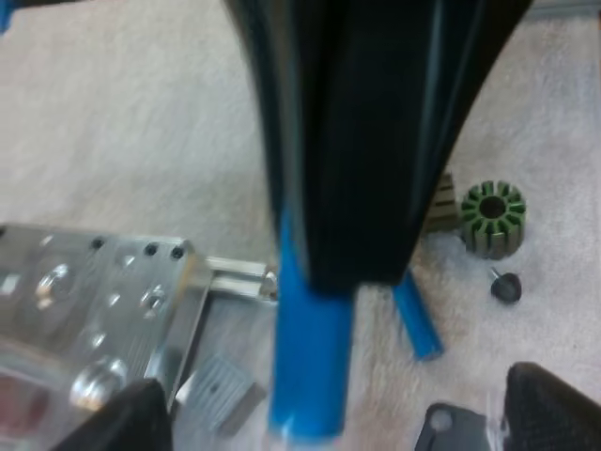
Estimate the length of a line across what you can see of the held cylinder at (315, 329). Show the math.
True size ~ 1.7 cm
Edge pixels: (276, 327), (351, 332)
Apparent size = sqrt((351 - 276)**2 + (332 - 327)**2) = 75 px
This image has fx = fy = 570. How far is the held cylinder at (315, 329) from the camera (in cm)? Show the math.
Distance from the camera = focal length * true size / apparent size = 570 * 1.7 / 75 = 12.9 cm
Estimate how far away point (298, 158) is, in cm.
10.1
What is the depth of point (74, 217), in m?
0.52
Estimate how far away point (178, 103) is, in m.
0.54
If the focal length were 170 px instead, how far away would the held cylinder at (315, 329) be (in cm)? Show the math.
Distance from the camera = focal length * true size / apparent size = 170 * 1.7 / 75 = 3.9 cm
